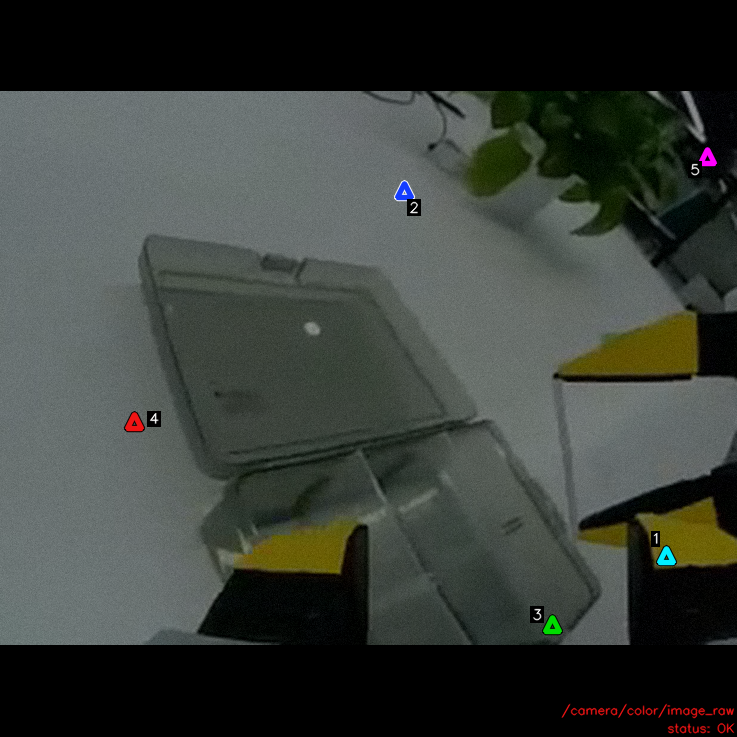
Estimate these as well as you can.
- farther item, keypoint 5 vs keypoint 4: Keypoint 5
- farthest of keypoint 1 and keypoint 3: Keypoint 3
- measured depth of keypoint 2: 54.1 cm
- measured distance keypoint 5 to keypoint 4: 247.2 cm
